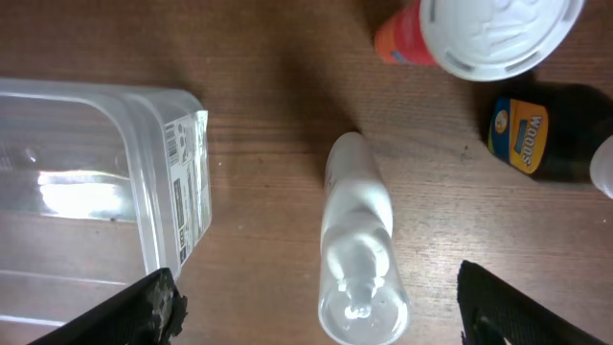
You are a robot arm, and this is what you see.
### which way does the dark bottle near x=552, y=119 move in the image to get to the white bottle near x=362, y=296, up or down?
down

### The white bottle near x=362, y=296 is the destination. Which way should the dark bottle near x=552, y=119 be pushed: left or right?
left

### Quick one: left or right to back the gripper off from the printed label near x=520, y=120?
left

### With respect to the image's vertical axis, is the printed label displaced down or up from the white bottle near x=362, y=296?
up

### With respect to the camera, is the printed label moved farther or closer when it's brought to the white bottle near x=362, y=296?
closer

